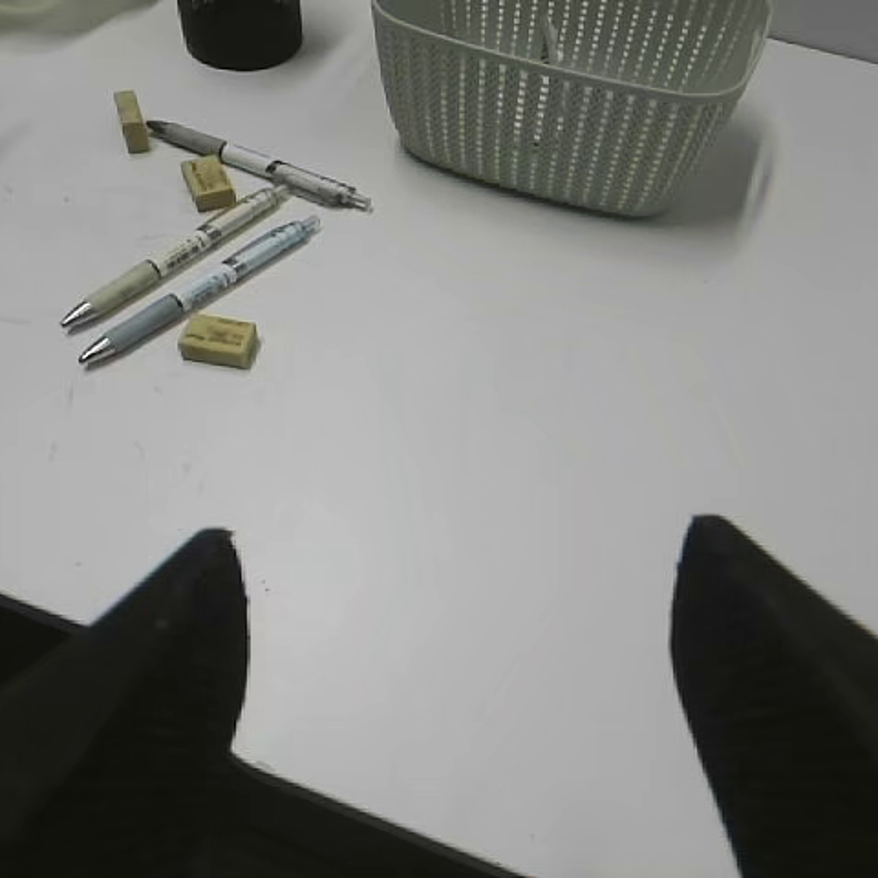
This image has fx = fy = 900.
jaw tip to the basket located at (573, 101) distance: 38.2 cm
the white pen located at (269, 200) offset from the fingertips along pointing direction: 40.2 cm
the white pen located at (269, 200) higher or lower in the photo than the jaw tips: Higher
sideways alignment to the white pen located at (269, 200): Left by 10.0 cm
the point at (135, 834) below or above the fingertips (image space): Below
